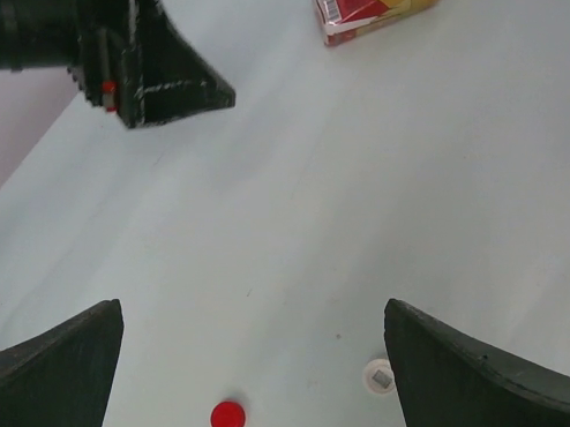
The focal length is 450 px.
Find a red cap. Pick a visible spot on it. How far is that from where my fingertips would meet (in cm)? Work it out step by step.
Where the fingertips would meet: at (251, 309), depth ~ 14.9 cm
Red cap: at (227, 418), depth ~ 42.3 cm
Ahead = object depth - fingertip depth = 42.3 - 14.9 = 27.4 cm
Right of the fingertips ~ -2.5 cm
Down from the fingertips ~ 13.4 cm
Total distance = sqrt(ahead**2 + right**2 + down**2) = sqrt(27.4**2 + (-2.5)**2 + 13.4**2) = 30.6 cm
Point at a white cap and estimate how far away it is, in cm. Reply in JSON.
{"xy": [379, 377], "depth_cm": 39.5}
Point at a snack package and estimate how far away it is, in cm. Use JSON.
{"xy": [377, 4], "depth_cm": 50.5}
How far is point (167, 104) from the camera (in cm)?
29.8
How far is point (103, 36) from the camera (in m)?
0.271
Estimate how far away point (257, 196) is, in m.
0.521
